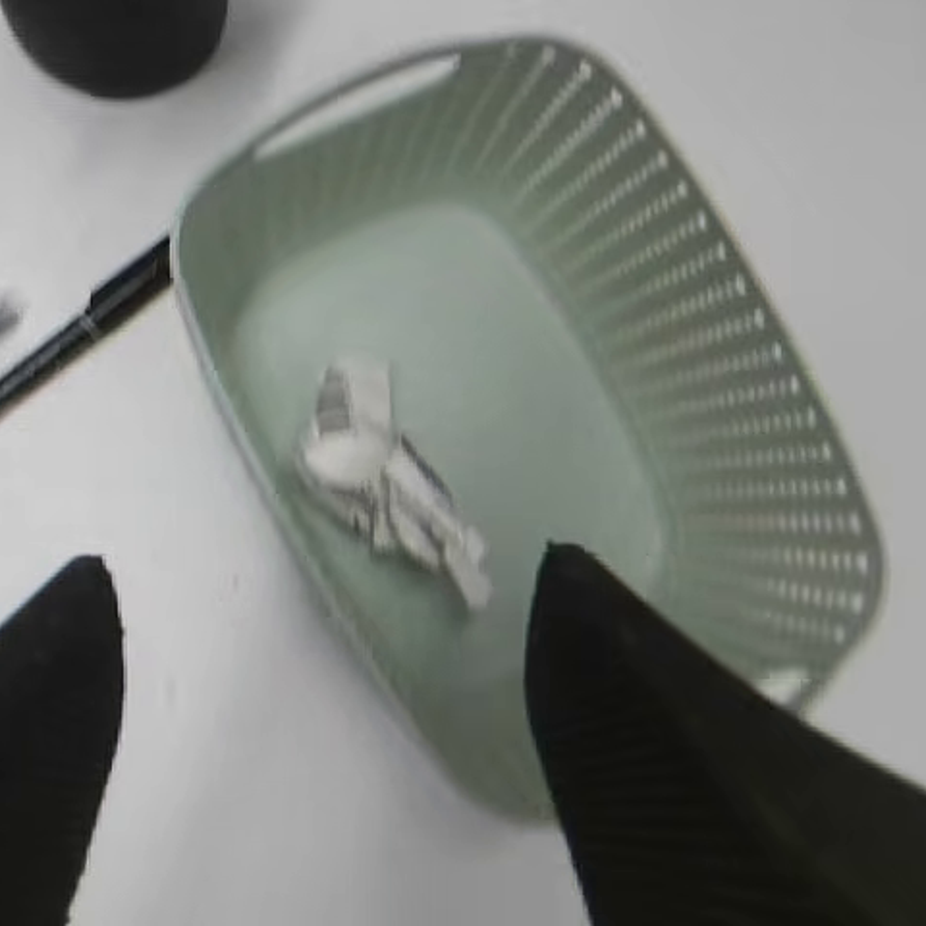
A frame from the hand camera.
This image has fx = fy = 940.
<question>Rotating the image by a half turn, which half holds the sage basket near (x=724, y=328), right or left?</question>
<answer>left</answer>
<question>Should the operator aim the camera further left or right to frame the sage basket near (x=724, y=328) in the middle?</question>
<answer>right</answer>
